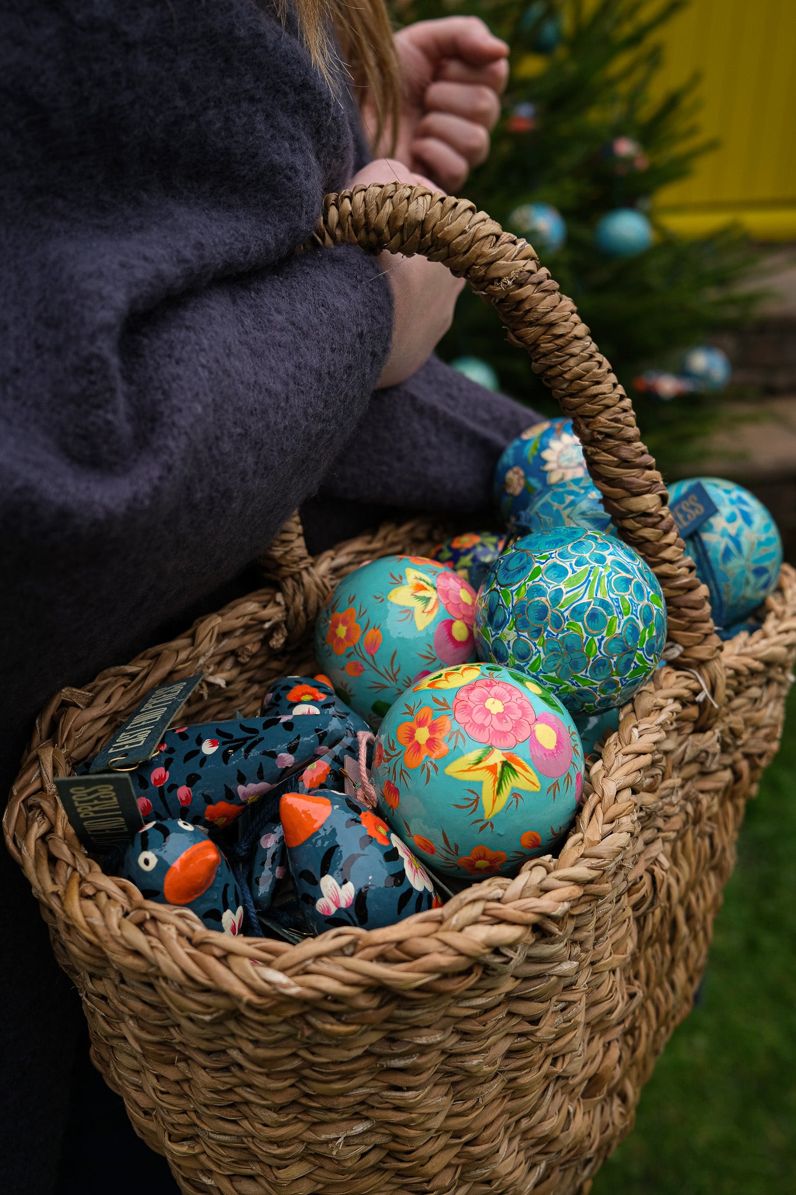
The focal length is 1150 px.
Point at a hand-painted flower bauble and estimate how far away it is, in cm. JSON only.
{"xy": [479, 768], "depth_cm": 41.0}
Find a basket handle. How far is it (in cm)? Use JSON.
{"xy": [557, 369], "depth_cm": 45.3}
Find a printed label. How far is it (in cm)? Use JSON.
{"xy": [144, 728], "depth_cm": 41.4}
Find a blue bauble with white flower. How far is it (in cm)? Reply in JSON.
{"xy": [573, 617], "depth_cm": 45.7}
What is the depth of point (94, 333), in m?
0.332
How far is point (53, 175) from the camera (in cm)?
35.1
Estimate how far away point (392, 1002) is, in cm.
35.3
